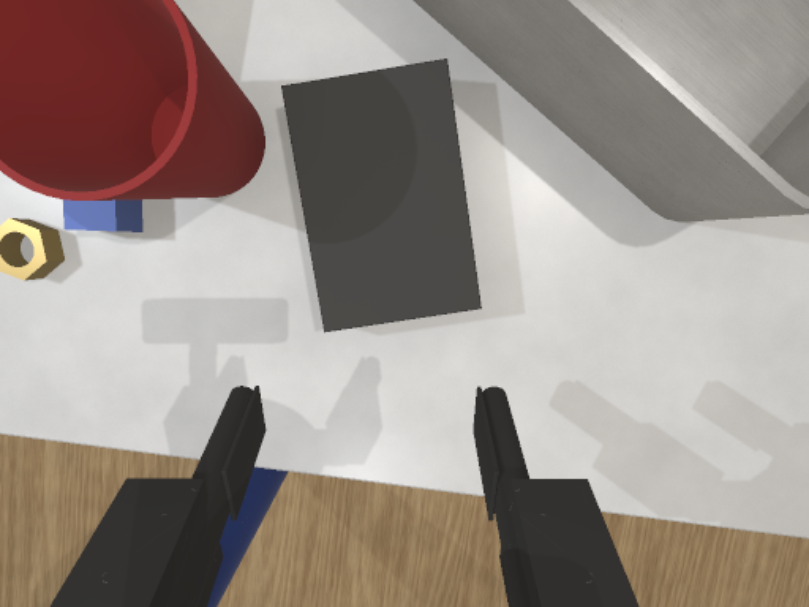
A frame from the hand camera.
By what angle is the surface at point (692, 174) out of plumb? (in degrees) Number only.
0

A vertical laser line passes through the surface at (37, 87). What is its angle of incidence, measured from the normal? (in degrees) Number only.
85

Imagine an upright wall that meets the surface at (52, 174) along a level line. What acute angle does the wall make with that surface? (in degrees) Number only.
5

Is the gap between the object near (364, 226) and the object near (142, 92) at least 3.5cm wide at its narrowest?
Nope.

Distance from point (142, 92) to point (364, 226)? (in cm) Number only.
14.2

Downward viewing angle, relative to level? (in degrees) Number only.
83

